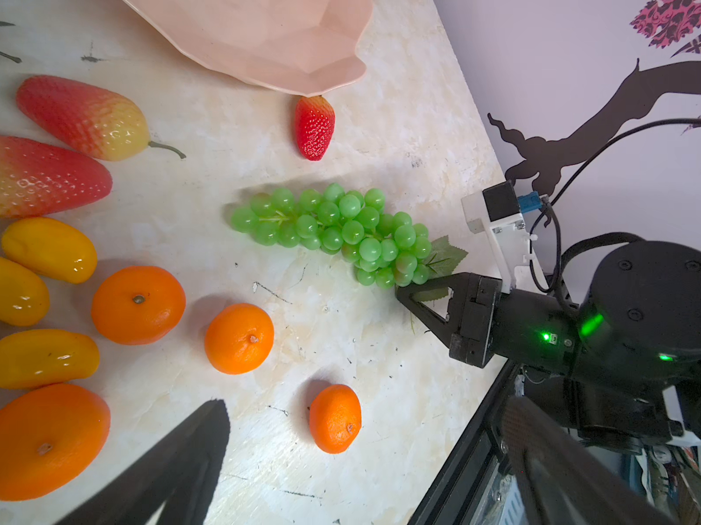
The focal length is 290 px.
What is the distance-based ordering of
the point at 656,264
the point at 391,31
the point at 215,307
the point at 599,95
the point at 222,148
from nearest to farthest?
the point at 656,264 → the point at 215,307 → the point at 222,148 → the point at 391,31 → the point at 599,95

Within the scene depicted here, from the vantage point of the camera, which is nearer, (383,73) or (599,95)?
(383,73)

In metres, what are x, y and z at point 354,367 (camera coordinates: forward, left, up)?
(0.267, -0.005, -0.088)

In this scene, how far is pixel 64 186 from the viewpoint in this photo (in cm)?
15.8

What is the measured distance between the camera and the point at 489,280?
0.741 feet

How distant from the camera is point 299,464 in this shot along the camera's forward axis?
22.2cm

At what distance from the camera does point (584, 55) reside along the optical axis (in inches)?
18.86

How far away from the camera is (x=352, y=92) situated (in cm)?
34.8

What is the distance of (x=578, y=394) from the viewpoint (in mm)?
342

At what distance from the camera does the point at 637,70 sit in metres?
0.441

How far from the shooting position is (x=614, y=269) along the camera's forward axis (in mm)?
157

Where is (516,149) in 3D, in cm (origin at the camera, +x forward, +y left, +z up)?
(60.1, -35.3, 22.4)

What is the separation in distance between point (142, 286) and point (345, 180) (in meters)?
0.205

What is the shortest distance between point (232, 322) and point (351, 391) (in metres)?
0.105

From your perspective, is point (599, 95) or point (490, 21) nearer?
point (599, 95)

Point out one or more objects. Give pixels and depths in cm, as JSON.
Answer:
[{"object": "strawberry", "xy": [313, 127], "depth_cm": 26.7}, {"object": "tangerines", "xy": [238, 339], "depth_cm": 18.8}]

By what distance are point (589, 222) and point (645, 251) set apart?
0.508 metres

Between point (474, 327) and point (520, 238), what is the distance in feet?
0.293
